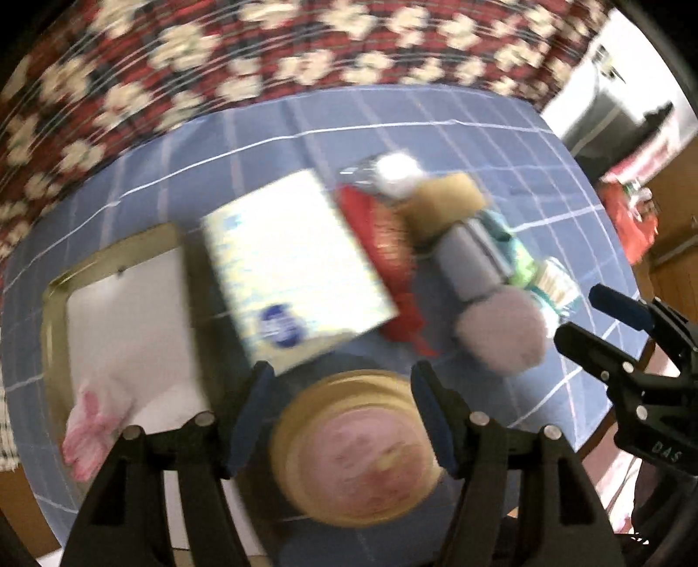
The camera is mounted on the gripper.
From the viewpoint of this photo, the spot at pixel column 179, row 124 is 257 mm away.
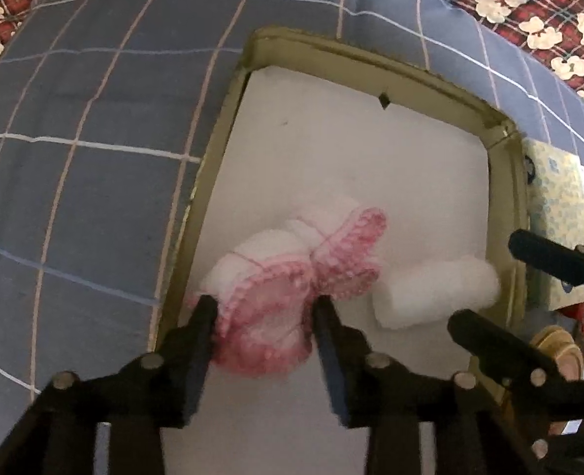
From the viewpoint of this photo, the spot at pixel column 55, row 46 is 175 mm away.
